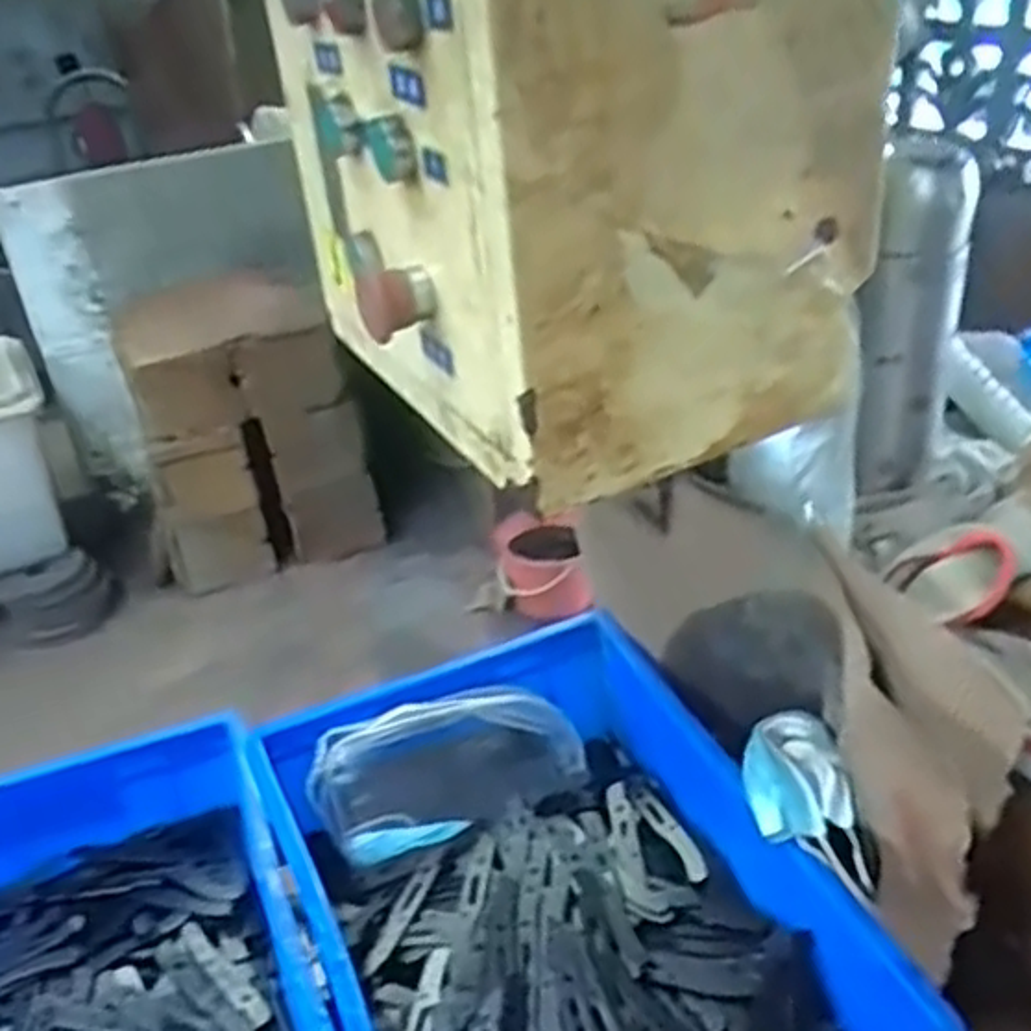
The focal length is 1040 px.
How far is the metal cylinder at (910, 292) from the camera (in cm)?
61.7
